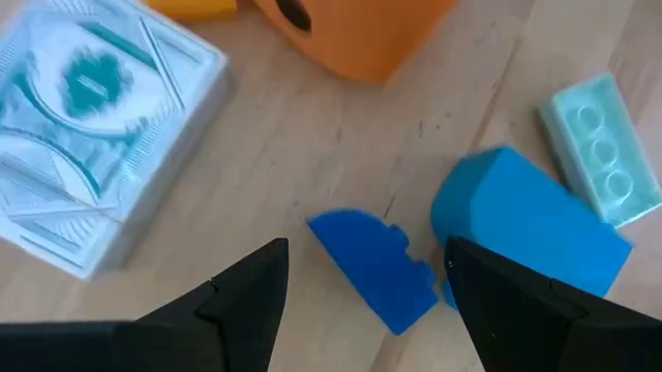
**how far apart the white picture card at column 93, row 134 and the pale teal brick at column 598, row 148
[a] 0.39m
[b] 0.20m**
[b]

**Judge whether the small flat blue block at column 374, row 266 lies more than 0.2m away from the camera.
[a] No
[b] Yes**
[a]

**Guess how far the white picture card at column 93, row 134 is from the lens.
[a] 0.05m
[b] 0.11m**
[b]

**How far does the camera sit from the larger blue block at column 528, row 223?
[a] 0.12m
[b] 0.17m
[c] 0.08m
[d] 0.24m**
[a]

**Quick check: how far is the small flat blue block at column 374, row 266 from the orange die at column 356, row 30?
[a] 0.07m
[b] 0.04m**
[a]

